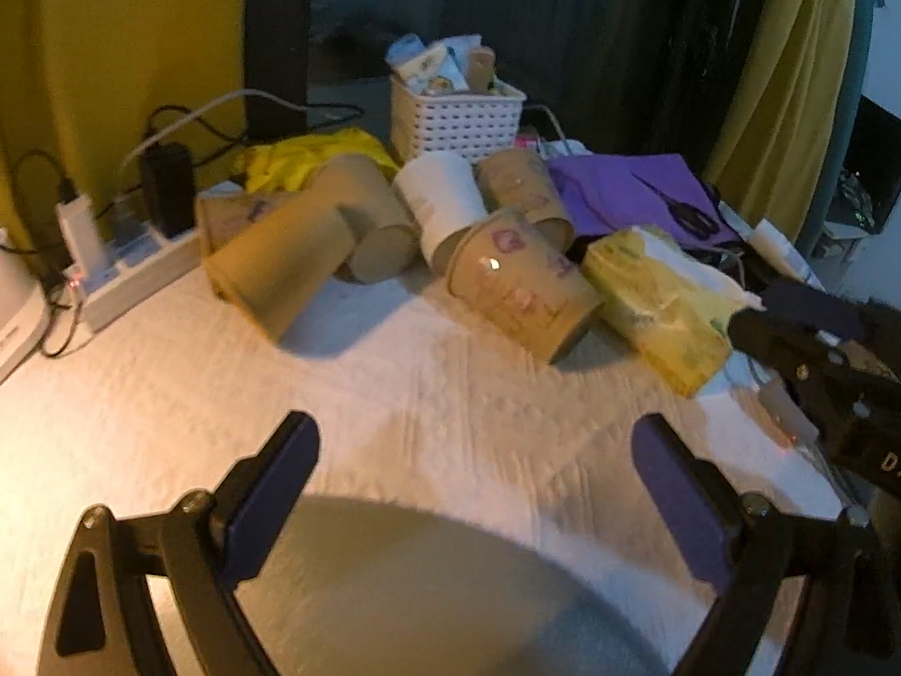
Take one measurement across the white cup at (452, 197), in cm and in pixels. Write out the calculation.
Real size ≈ 5.2 cm
Endpoints: (413, 214), (478, 187)
Size in the image = √((478 − 413)² + (214 − 187)²) = 70 px
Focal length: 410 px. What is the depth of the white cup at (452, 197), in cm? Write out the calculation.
Depth = focal length × real size / size in the image = 410 × 5.2 / 70 = 30.5 cm
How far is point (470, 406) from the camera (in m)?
0.223
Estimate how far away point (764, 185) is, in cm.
72.3
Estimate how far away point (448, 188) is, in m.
0.284
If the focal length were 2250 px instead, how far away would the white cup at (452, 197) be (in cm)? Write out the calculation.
Depth = focal length × real size / size in the image = 2250 × 5.2 / 70 = 167.1 cm
